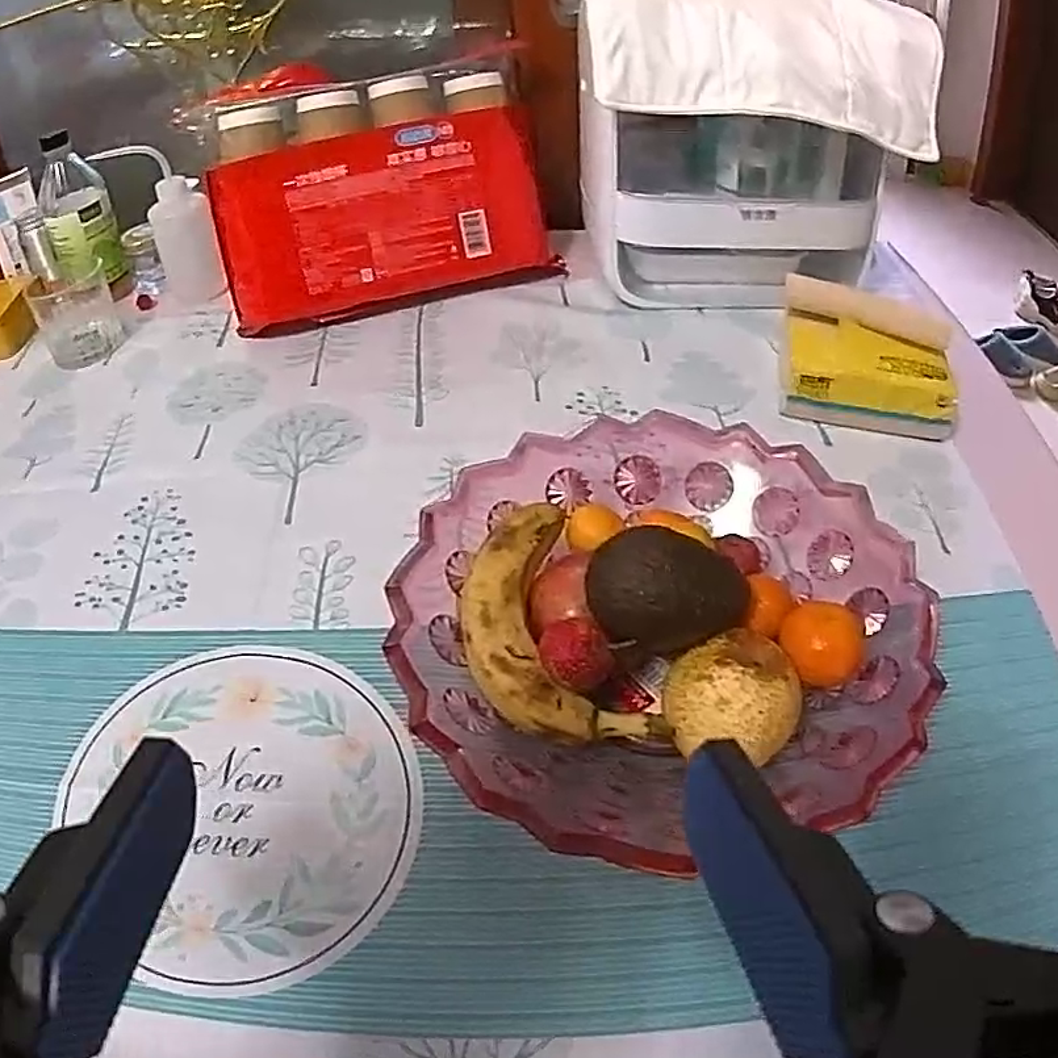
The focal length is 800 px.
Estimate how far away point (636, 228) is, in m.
0.592
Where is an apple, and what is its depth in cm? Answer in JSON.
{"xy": [563, 581], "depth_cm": 39.5}
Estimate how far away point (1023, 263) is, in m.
2.128
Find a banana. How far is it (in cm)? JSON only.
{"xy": [504, 664], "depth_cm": 36.9}
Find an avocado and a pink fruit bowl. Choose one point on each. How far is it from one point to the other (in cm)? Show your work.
Avocado: at (665, 593), depth: about 34.5 cm
Pink fruit bowl: at (592, 801), depth: about 34.0 cm
Offset across the image: about 9.8 cm
Depth offset = 34.5 - 34.0 = 0.5 cm
Total distance = sqrt(offset across the image^2 + depth offset^2) = sqrt(9.8^2 + 0.5^2) = 9.8 cm
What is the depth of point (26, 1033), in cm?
6.3
